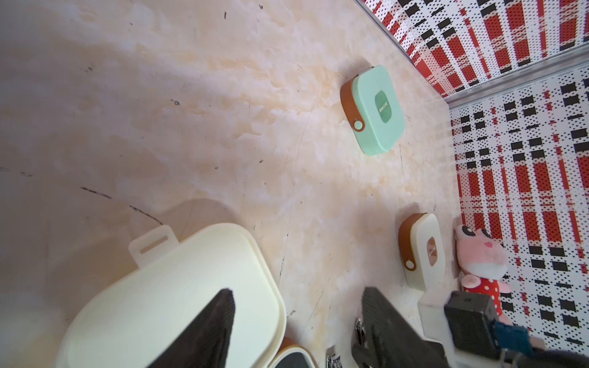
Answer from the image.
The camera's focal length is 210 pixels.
**If the end effector travels 10cm straight along where it's pointed, does it stop short of the mint green case located at (373, 91)? Reply YES or NO.**
YES

**How much more must the gripper move forward for its fingers to be level with the lid located at (136, 317)? Measure in cm. Leave out the unit.**
1.2

**What lateral and vertical jog brings the TCP onto the line toward the mint green case located at (373, 91)? Measure in cm.**
right: 10.2, then up: 6.4

**Gripper-to-lid located at (136, 317) alignment offset, please. Measure in cm.**
left: 9.4, then down: 3.2

